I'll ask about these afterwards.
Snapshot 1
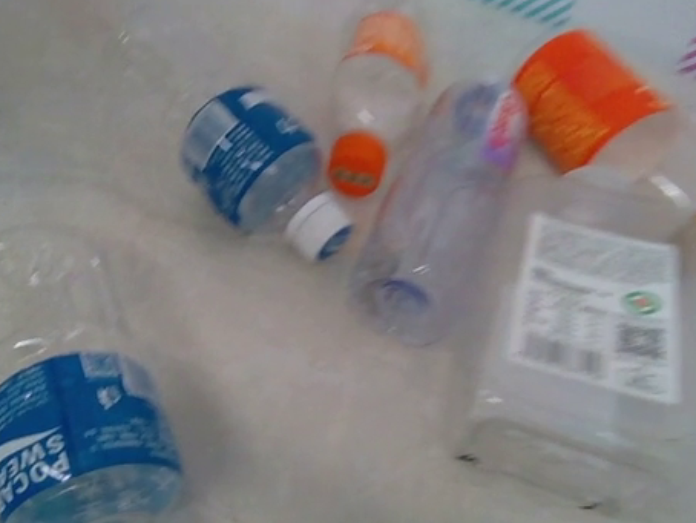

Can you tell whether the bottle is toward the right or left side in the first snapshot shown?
Left

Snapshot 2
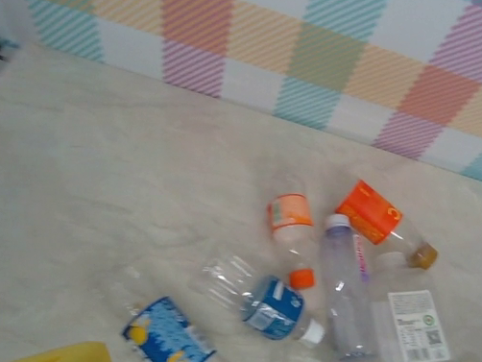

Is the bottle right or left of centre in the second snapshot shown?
Right

